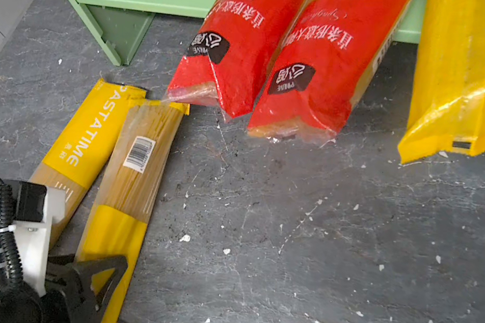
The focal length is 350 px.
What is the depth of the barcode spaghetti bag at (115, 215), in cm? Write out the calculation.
Physical size ≈ 6.7 cm
Endpoints: (91, 209), (147, 224)
Size in pixels = √((147 − 91)² + (224 − 209)²) = 58 px
Depth = focal length × physical size / size in pixels = 350 × 6.7 / 58 = 40.4 cm
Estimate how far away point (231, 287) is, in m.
0.370
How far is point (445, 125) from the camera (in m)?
0.219
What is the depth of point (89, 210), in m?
0.456
